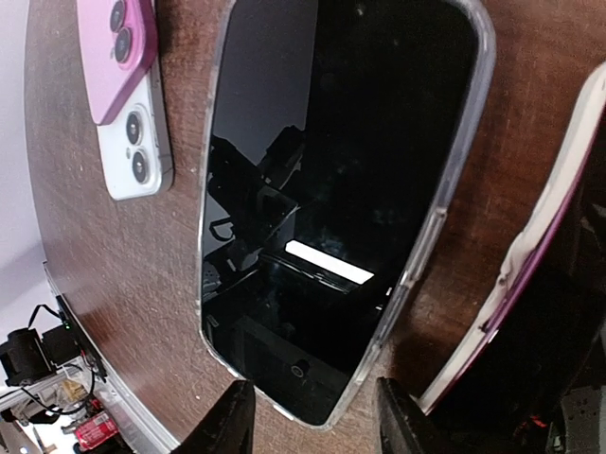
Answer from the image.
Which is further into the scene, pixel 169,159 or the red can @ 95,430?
the red can @ 95,430

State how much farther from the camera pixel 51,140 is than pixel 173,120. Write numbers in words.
six inches

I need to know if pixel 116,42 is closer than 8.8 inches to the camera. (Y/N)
Y

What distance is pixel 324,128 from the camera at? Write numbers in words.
three inches

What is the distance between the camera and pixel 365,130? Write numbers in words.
three inches

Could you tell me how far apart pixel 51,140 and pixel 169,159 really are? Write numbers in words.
ten inches

